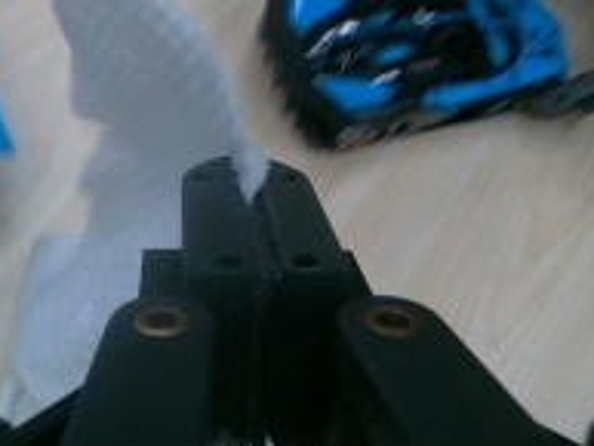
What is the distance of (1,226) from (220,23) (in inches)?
4.72

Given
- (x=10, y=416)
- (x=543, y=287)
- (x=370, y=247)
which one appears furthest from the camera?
(x=543, y=287)

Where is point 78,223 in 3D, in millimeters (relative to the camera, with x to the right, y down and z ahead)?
(-73, 0, 215)

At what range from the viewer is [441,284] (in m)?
0.268

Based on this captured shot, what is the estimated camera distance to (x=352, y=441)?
7.7 centimetres

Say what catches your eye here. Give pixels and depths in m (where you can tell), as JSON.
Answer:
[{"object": "white wet wipe", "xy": [155, 93]}, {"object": "car", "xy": [413, 47], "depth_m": 0.258}]

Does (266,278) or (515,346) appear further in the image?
(515,346)

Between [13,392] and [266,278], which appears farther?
[13,392]

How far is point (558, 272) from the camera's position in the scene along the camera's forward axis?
29.4 cm

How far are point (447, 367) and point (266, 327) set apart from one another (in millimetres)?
24

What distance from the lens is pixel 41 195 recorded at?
213 mm

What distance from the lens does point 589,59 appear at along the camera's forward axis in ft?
1.127

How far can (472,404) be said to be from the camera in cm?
6.4

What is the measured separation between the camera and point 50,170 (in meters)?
0.217

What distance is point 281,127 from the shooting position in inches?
10.26

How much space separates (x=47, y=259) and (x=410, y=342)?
0.526 feet

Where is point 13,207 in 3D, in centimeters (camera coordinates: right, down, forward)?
(-9.3, -0.5, 20.8)

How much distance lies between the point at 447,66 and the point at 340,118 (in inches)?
2.13
